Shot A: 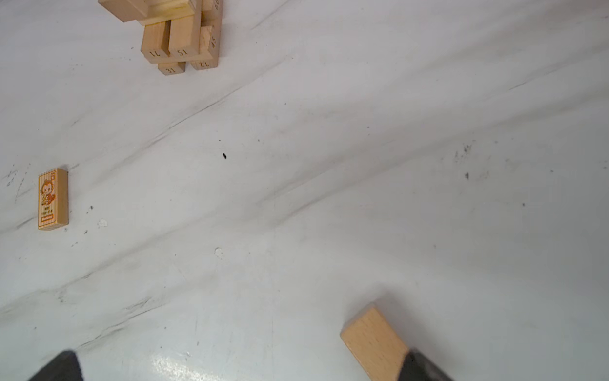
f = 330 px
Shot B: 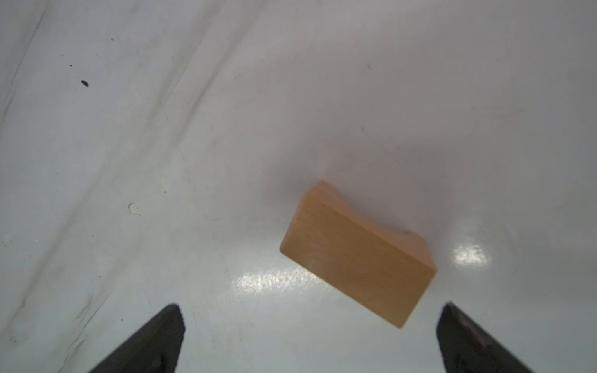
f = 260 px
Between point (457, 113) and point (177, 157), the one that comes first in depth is point (457, 113).
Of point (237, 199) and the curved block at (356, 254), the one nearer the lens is the curved block at (356, 254).
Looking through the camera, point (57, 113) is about 0.187 metres away.
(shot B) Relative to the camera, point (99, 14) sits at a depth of 0.163 metres.
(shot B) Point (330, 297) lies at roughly 0.147 metres from the camera.
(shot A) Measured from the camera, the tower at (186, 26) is 0.280 metres away.
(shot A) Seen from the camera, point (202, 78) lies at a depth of 0.319 metres.
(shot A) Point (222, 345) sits 0.266 metres from the camera.
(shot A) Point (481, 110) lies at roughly 0.270 metres from the camera.
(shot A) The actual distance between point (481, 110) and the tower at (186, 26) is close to 0.248 metres.
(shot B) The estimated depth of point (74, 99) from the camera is 0.180 metres.
